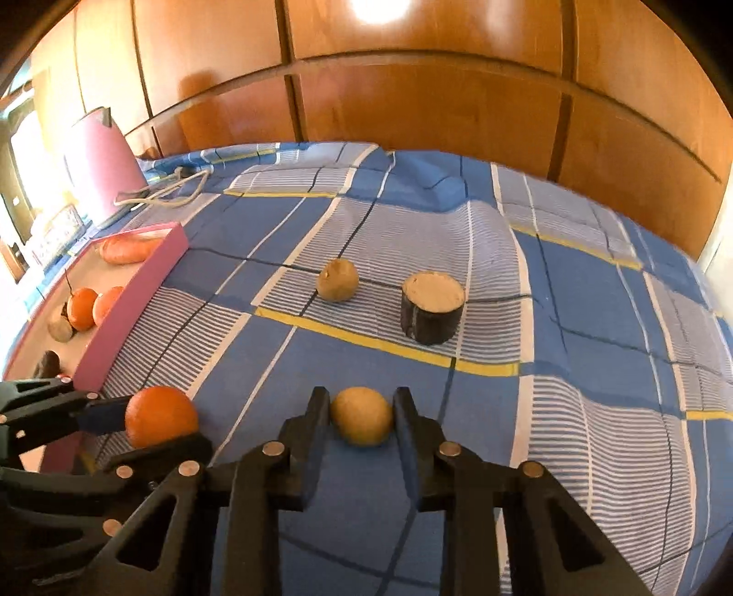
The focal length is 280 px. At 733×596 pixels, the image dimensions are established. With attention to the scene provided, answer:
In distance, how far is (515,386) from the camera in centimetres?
12.4

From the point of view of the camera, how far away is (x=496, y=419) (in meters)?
0.118

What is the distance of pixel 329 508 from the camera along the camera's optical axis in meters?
0.099

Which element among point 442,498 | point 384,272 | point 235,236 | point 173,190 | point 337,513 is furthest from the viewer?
point 173,190

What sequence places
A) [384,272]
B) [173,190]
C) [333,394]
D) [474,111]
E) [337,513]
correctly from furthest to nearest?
1. [173,190]
2. [474,111]
3. [384,272]
4. [333,394]
5. [337,513]

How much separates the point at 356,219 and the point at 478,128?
9.32 inches

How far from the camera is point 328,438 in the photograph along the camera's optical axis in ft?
0.397

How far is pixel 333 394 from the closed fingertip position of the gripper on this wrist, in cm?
1.7

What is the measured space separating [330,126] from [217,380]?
0.389 meters

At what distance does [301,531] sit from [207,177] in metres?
0.459

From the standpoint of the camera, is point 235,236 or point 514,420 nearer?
point 514,420

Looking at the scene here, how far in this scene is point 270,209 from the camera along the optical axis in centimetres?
27.1

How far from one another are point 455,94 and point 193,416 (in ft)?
1.385

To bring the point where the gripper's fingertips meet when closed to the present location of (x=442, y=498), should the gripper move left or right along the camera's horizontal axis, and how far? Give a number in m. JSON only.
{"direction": "right", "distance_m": 0.022}

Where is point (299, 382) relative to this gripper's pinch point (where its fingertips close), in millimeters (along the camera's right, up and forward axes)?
(-33, 4, 14)

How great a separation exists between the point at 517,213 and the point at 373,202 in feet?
0.478

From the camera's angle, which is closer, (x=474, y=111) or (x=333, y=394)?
(x=333, y=394)

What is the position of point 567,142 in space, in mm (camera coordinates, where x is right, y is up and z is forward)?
(280, 240, 245)

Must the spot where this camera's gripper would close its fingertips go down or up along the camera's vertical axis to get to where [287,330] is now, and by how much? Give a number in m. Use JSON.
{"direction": "up", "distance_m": 0.030}

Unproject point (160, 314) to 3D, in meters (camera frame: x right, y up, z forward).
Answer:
(-0.157, 0.004, 0.181)

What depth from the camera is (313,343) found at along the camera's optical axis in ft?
0.523

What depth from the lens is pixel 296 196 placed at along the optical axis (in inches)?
11.11

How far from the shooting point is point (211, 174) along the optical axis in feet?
1.213

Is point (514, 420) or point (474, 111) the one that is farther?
point (474, 111)

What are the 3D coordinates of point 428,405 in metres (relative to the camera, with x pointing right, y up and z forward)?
(0.033, -0.042, 0.131)

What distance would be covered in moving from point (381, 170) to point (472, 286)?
0.587 feet

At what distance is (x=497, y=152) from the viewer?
0.304 metres
